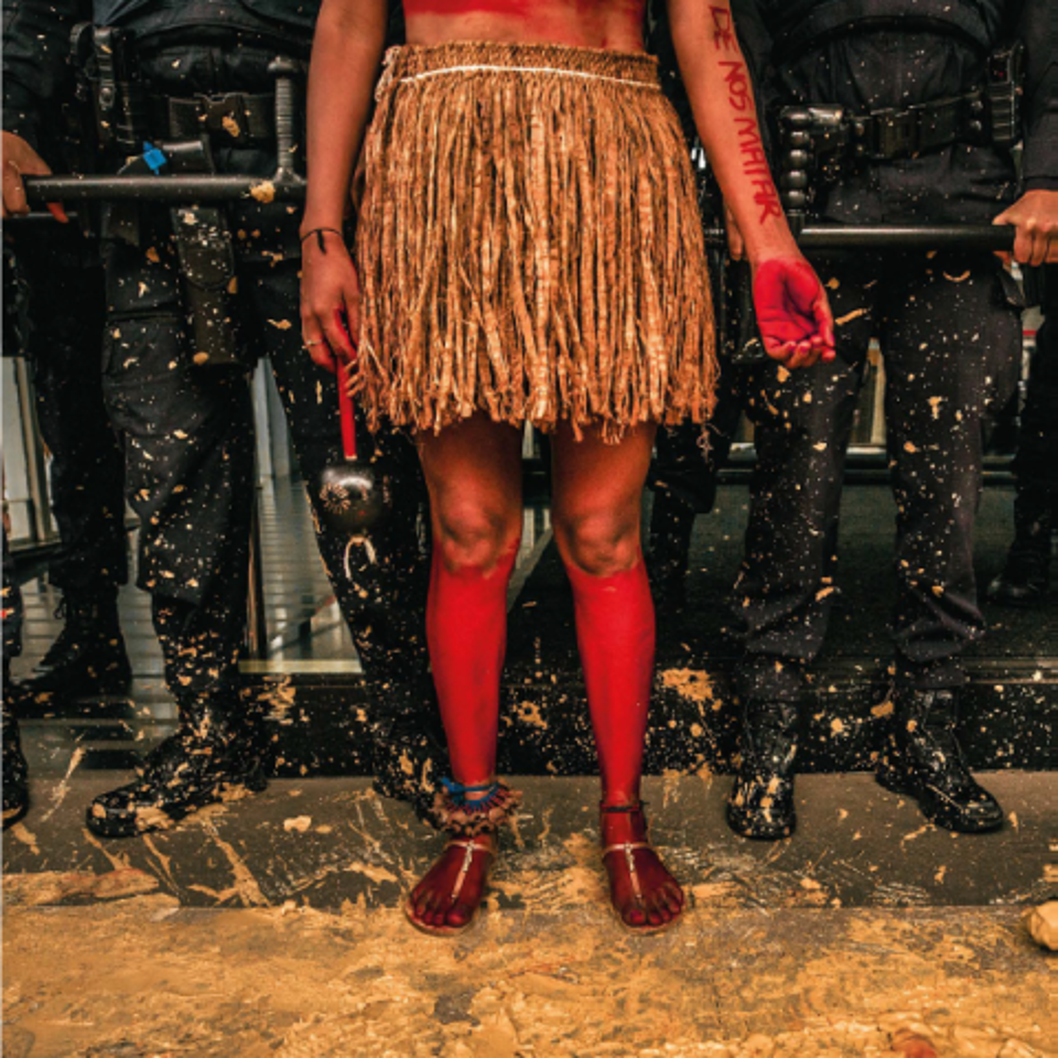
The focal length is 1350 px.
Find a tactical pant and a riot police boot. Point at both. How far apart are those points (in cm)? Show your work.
Tactical pant: at (217, 430), depth ≈ 182.5 cm
Riot police boot: at (188, 772), depth ≈ 182.5 cm
Offset in the image plane ≈ 46.4 cm
Depth offset = 182.5 − 182.5 = 0.0 cm
Total distance = √(offset in the image plane² + depth offset²) = √(46.4² + 0.0²) = 46.4 cm
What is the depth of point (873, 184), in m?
1.754
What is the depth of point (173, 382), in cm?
179.0
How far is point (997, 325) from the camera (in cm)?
174.0
